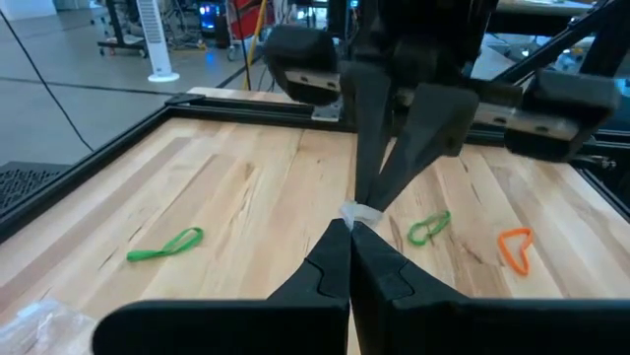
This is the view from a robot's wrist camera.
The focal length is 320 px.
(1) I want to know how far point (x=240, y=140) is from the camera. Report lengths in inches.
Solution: It's about 22.0 inches away.
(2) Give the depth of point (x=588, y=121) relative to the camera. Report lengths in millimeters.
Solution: I'd say 150 millimeters.
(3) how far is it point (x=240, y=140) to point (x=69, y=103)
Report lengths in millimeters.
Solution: Close to 2873 millimeters.
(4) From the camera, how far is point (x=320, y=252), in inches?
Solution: 3.1 inches from the camera.
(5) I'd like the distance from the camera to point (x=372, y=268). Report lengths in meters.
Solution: Roughly 0.070 meters from the viewpoint.
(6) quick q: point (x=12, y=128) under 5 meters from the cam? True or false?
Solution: True.
